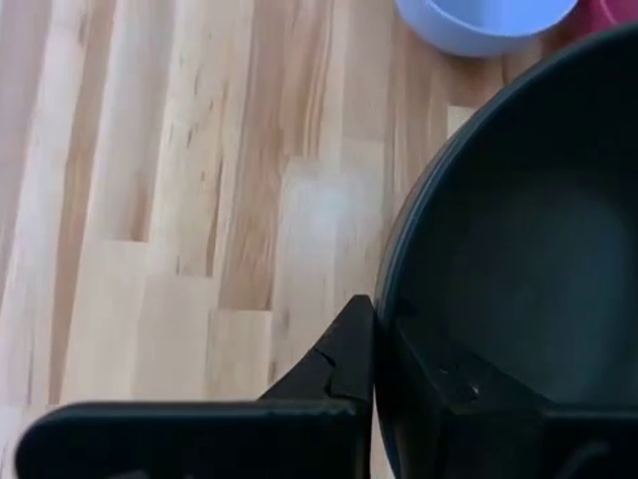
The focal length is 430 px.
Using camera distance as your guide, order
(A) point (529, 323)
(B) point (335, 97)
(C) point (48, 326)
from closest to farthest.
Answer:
(A) point (529, 323)
(C) point (48, 326)
(B) point (335, 97)

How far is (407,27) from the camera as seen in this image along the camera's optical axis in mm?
366

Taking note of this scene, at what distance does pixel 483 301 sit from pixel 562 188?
0.046 m

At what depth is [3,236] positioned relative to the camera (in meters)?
0.308

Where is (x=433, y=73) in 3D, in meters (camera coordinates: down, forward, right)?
(-0.141, 0.361, 0.098)

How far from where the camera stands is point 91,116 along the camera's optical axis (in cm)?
32.7

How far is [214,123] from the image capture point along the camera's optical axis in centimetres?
33.5

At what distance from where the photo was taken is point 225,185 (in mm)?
328

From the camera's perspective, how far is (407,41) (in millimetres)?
363

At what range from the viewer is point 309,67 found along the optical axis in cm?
35.0

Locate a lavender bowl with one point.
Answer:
(483, 20)

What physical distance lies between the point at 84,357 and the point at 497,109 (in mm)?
304

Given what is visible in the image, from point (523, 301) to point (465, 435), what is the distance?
10.6 cm

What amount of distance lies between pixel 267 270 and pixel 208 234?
51mm

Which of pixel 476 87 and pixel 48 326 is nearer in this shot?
pixel 48 326

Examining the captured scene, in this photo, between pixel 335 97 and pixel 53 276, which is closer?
pixel 53 276

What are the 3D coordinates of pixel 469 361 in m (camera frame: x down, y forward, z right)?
(0.020, 0.069, 0.025)

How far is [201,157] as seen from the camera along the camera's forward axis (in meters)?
0.330
